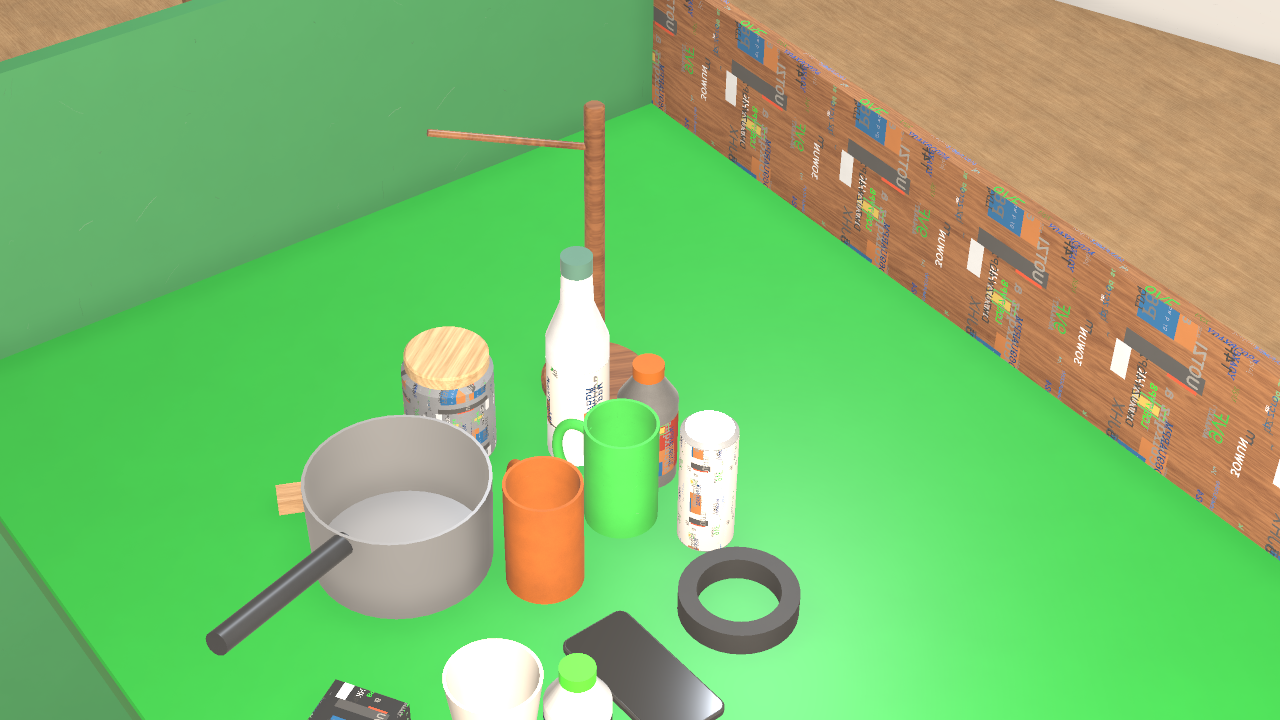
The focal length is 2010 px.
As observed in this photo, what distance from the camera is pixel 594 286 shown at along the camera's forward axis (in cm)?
194.5

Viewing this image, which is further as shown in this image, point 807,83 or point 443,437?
point 807,83

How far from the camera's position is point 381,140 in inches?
87.07

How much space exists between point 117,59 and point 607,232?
571 millimetres

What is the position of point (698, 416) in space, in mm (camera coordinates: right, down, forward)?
(52, 51, 1796)

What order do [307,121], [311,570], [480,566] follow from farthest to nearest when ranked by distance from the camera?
1. [307,121]
2. [480,566]
3. [311,570]

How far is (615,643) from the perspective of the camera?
175.4cm

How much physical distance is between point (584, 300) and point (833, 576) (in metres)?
0.339

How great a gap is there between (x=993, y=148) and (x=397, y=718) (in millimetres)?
2372

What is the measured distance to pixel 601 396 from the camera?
74.73 inches

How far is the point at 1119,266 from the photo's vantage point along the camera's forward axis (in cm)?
189.1

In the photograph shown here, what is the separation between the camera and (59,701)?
2.365 m

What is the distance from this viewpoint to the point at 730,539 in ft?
6.090

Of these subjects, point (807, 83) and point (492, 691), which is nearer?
point (492, 691)

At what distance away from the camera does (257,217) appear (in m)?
2.162

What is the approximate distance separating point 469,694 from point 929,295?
74.2 centimetres

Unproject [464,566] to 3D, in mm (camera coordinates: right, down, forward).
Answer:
(-155, 183, 1779)

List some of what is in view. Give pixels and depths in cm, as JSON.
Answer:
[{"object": "phone", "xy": [643, 672], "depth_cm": 172.9}]
